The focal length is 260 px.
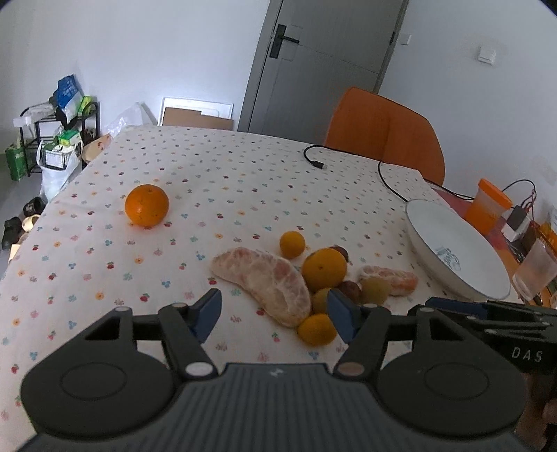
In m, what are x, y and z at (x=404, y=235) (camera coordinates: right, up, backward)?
(0.180, -0.005, -0.336)

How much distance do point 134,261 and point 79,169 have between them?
4.964ft

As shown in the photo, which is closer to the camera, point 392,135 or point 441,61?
point 392,135

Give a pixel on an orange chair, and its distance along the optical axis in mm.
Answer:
(383, 132), 745 mm

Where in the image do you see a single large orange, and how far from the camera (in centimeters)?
[147,206], 21.2 centimeters

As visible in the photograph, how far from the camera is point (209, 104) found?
1.460 metres

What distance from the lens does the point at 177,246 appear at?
222mm

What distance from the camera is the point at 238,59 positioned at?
132.0 centimetres

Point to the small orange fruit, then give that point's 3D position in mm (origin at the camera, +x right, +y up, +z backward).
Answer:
[317,329], at (29, -69, -174)

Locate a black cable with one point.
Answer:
(318, 164)

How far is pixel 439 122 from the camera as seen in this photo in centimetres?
105.6

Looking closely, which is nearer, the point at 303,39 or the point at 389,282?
the point at 389,282

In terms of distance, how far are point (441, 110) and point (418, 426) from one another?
1.452 m

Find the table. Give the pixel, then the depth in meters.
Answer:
[226,181], 0.328 meters

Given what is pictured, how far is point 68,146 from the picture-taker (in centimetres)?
104.5

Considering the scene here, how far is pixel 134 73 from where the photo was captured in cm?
122.0

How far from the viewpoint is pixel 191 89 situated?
4.559 feet

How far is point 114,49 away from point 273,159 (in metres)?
1.582

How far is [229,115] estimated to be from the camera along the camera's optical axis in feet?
5.018

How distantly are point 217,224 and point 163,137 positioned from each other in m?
0.250

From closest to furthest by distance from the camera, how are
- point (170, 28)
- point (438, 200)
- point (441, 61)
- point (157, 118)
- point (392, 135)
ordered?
point (438, 200) → point (392, 135) → point (441, 61) → point (170, 28) → point (157, 118)

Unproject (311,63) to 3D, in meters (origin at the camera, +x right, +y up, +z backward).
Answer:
(0.216, 1.071, -1.382)
